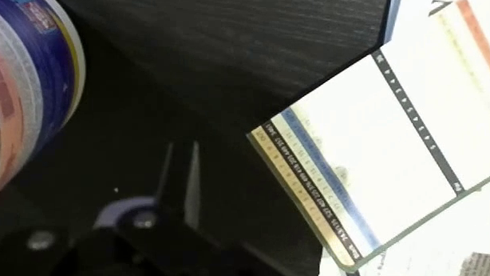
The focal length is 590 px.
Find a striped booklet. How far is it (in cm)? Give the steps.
Position in the image: (408, 130)
Opposite edges: (369, 54), (458, 200)
Size in the image = √((458 − 369)² + (200 − 54)²) = 171 px
Actual size ≈ 9.9 cm
Depth = focal length × actual size ÷ size in the image = 590 × 9.9 ÷ 171 = 34.2 cm
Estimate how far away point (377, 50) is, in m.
0.312
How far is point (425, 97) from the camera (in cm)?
32.1
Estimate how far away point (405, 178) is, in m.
0.330
